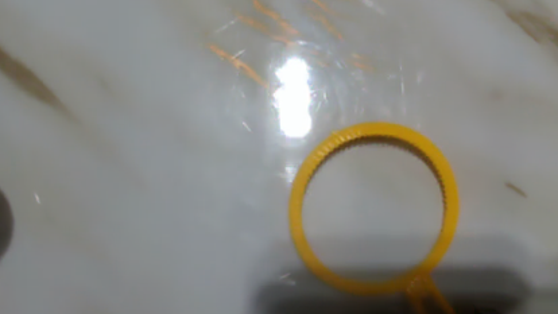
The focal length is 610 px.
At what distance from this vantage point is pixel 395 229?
0.211 m

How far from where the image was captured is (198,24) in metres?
0.217

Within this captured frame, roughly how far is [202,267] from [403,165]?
0.079m

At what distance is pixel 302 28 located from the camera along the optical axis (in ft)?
0.708

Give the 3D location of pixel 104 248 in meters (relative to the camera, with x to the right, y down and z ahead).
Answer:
(-0.059, 0.031, 0.213)

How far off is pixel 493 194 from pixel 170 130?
116 mm

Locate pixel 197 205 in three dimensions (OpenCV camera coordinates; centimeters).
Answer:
(-2.8, 1.7, 21.3)

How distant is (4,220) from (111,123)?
48 mm

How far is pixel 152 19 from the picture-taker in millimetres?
217

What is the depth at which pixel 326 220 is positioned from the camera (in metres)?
0.211

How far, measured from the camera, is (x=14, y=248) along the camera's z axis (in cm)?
21.4

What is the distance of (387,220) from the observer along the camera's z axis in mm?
211

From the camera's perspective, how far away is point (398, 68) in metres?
0.214

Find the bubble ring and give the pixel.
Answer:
(374,208)

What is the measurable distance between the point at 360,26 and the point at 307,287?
3.68 inches
